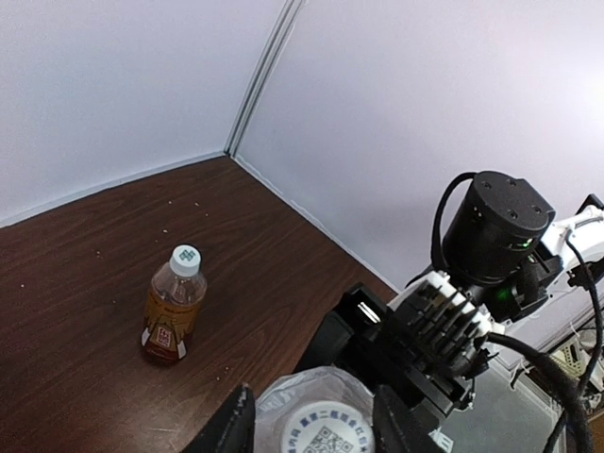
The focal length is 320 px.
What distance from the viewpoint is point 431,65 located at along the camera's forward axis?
22.25 inches

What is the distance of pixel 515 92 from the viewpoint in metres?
0.50

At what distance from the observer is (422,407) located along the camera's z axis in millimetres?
144

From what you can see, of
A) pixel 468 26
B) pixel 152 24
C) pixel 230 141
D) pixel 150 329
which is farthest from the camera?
pixel 230 141

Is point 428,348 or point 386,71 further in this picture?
point 386,71

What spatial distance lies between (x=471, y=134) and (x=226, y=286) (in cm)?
56.3

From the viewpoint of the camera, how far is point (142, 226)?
533 millimetres

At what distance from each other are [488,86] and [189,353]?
71.8 centimetres

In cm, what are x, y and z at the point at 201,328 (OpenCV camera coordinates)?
(-16.5, 14.0, 44.8)

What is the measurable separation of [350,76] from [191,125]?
391 mm

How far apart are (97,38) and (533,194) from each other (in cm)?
58.8

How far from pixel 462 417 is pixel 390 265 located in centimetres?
40.3

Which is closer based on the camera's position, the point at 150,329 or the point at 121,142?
the point at 150,329

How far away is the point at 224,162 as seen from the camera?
2.655 feet

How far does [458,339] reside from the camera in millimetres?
95

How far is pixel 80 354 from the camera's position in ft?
1.06

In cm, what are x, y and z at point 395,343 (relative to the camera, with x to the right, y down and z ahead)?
(4.7, 6.0, 16.4)

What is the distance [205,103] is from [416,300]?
72.5 cm

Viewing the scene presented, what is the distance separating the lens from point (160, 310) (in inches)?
12.39

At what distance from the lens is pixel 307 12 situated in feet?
2.11

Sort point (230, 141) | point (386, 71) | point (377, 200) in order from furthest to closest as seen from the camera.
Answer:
1. point (230, 141)
2. point (377, 200)
3. point (386, 71)

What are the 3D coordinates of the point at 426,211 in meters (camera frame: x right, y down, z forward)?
(0.262, -0.055, 0.686)

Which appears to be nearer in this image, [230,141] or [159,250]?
[159,250]
